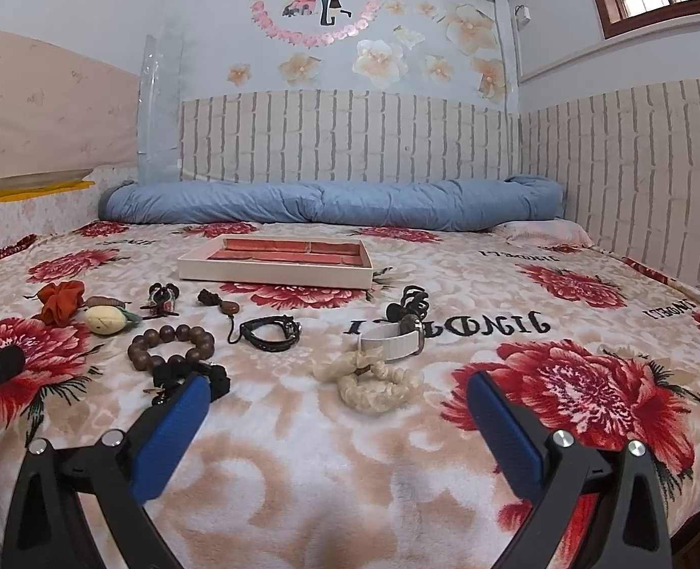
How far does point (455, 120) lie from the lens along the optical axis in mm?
1396

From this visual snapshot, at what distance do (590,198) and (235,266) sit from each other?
50.50 inches

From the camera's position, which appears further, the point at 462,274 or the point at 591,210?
the point at 591,210

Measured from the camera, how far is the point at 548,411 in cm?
19.7

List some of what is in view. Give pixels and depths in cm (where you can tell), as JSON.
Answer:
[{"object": "white-strapped watch", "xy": [394, 339], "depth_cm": 28.4}, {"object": "cream braided hair tie", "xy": [366, 379]}]

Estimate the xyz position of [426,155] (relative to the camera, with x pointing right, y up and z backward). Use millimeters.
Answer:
(398, 655, -1461)

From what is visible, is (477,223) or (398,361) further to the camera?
(477,223)

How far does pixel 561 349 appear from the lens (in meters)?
0.30

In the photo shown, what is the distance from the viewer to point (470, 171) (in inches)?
58.60

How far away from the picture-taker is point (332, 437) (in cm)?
18.3

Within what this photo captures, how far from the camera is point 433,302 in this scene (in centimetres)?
45.2

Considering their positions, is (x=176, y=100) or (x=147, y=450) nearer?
(x=147, y=450)

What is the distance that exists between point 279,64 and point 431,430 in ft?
5.52

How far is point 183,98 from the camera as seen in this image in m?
1.29

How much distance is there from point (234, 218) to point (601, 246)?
1.41 metres

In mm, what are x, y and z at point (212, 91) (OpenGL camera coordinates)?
(-718, 1025, -1292)

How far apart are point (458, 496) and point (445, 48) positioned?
1.84 metres

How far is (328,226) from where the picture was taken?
108.3 cm
